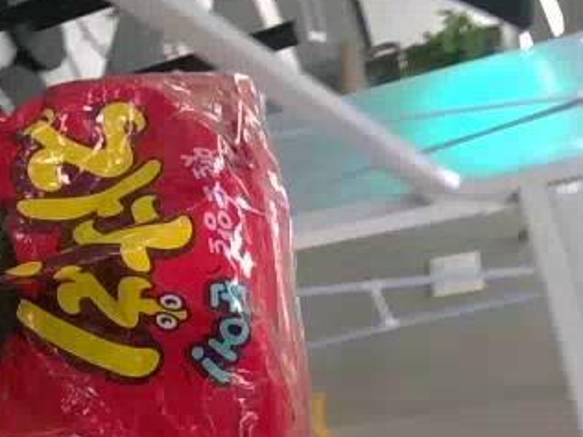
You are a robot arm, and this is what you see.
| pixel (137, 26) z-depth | 3.28 metres |
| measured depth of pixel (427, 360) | 1.71 metres |
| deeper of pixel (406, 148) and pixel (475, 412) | pixel (475, 412) |
